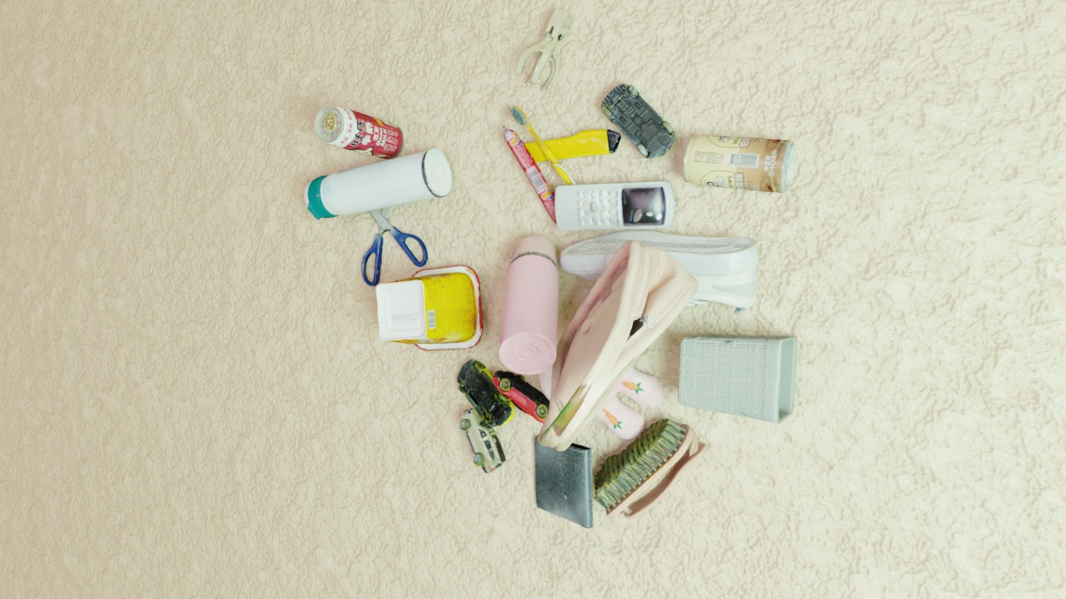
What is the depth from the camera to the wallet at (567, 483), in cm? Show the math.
Edge pixels: (575, 444), (577, 524)
True size parallel to the image plane ≈ 10.1 cm
Size in pixels = sqrt((577 - 575)^2 + (524 - 444)^2) = 80 px
Focal length ≈ 760 px
Distance = focal length * true size / size in pixels = 760 * 10.1 / 80 = 96.0 cm
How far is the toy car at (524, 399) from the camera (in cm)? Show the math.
Edge pixels: (495, 371), (546, 415)
True size parallel to the image plane ≈ 8.8 cm
Size in pixels = sqrt((546 - 495)^2 + (415 - 371)^2) = 67 px
Distance = focal length * true size / size in pixels = 760 * 8.8 / 67 = 99.8 cm
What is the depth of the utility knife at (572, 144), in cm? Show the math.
Edge pixels: (527, 149), (620, 136)
True size parallel to the image plane ≈ 12.2 cm
Size in pixels = sqrt((620 - 527)^2 + (149 - 136)^2) = 94 px
Distance = focal length * true size / size in pixels = 760 * 12.2 / 94 = 98.6 cm
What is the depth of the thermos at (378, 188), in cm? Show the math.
Edge pixels: (305, 200), (451, 170)
True size parallel to the image plane ≈ 21.1 cm
Size in pixels = sqrt((451 - 305)^2 + (200 - 170)^2) = 149 px
Distance = focal length * true size / size in pixels = 760 * 21.1 / 149 = 107.6 cm
